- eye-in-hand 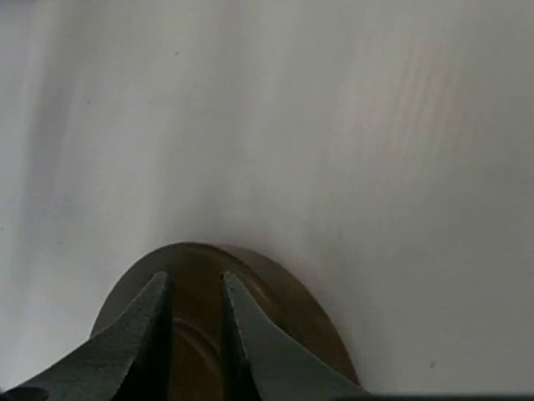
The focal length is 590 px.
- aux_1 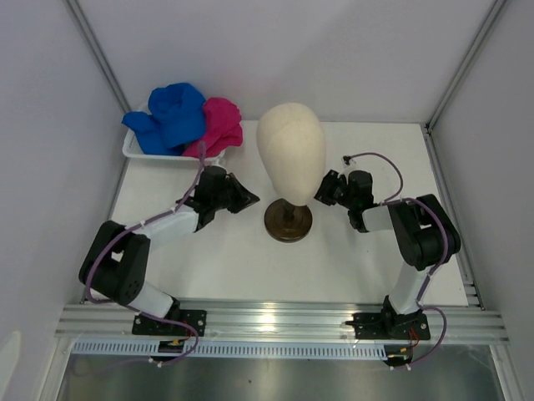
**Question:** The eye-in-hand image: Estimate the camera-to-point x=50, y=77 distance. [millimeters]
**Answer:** 400

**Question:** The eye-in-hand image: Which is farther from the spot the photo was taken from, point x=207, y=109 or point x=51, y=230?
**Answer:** point x=51, y=230

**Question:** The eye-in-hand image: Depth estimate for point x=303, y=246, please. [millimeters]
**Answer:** 216

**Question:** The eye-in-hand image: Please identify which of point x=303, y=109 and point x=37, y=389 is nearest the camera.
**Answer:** point x=37, y=389

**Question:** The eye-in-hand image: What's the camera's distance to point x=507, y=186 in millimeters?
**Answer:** 167

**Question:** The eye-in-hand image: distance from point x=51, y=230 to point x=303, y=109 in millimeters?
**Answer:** 216

